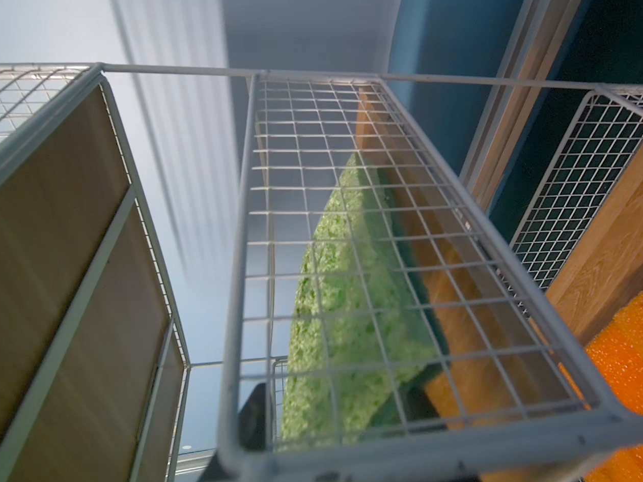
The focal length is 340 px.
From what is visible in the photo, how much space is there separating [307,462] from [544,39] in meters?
0.332

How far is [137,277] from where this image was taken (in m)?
0.246

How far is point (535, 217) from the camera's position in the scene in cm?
31.0

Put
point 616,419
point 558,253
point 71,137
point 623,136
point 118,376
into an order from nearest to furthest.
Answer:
point 616,419 < point 71,137 < point 118,376 < point 623,136 < point 558,253

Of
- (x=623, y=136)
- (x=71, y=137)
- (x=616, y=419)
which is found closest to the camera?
(x=616, y=419)

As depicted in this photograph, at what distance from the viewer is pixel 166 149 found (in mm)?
350

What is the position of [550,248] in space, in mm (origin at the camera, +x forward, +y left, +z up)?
(342, -230, -6)

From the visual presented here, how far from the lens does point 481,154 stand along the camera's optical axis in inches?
13.59

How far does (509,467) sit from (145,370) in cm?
26.5

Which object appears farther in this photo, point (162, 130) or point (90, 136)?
point (162, 130)

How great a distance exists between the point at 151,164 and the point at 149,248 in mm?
128

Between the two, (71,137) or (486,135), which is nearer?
(71,137)

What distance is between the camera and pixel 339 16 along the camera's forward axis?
11.28 inches

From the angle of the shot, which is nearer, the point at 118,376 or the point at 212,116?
the point at 118,376

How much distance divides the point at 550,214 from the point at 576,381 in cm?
28.5

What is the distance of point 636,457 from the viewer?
0.285 m

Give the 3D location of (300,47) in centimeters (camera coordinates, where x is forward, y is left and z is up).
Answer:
(30.1, 1.9, 16.9)

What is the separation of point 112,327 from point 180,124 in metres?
0.201

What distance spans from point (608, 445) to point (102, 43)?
37.0 centimetres

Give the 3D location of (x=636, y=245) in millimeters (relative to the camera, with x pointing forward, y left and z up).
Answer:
(280, -262, -3)

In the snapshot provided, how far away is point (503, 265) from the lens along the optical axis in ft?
0.332

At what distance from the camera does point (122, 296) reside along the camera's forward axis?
0.730ft

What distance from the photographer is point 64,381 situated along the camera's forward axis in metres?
0.163
